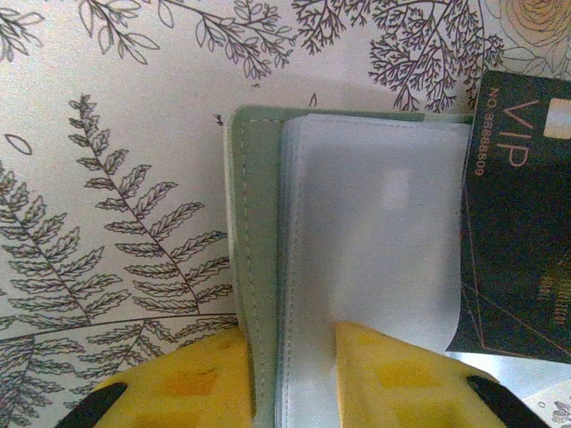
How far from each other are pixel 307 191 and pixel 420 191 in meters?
0.033

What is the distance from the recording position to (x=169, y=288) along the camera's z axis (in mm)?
86

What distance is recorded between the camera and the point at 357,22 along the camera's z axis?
0.296ft

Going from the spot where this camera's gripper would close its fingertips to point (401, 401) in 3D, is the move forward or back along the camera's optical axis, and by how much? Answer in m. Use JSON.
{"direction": "back", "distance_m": 0.036}

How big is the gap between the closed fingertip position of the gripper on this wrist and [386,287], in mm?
29

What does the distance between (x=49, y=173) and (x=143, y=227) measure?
22mm

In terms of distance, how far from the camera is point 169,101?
0.257 ft

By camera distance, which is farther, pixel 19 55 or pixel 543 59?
pixel 543 59

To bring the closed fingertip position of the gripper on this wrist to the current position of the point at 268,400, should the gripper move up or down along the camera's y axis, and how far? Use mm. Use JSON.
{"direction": "down", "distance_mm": 17}

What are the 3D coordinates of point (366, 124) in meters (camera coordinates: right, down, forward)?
(0.019, -0.022, 0.086)

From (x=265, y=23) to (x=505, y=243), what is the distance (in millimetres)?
91

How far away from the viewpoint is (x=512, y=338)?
107 mm

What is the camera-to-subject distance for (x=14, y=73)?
6.8 centimetres

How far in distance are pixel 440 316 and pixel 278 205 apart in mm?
60

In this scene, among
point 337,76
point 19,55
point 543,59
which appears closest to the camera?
point 19,55

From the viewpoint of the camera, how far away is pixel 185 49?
77mm

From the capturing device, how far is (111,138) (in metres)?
0.076

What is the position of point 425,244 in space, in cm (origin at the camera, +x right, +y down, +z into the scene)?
(3.9, 0.9, 9.8)

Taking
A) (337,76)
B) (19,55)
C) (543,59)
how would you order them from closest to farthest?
(19,55) → (337,76) → (543,59)

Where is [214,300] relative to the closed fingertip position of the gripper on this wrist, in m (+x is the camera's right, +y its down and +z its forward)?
(-0.021, -0.012, -0.003)

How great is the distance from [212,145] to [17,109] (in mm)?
39

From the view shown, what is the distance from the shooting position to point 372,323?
9.7 cm

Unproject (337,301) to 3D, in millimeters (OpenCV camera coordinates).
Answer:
(13, 23, 92)

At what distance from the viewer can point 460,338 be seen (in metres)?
0.107

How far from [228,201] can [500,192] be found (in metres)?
0.077

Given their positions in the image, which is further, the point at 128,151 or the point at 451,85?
the point at 451,85

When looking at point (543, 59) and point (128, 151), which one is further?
point (543, 59)
